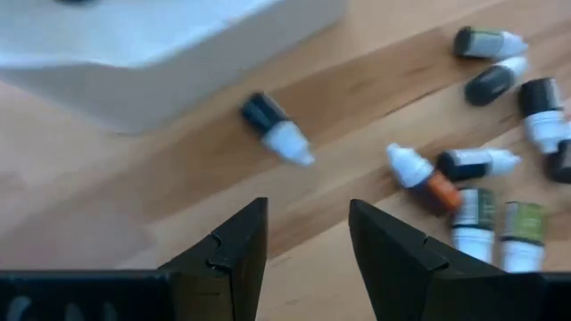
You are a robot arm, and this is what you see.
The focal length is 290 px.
Query: From the camera's point of view, is pixel (x=162, y=273) or the white cap at (x=276, y=129) farther away?
Result: The white cap at (x=276, y=129)
Query: Under 30 cm from the camera, pixel (x=337, y=151)? Write 1 for yes and 0 for no.
Result: 1
Query: Tell me the distance from the viewpoint to pixel (x=483, y=248). Answer in centimeters.
Result: Approximately 15.8 cm
Query: Which of pixel (x=445, y=198) and pixel (x=393, y=262) is at the greater distance from the camera?
Result: Pixel (x=445, y=198)
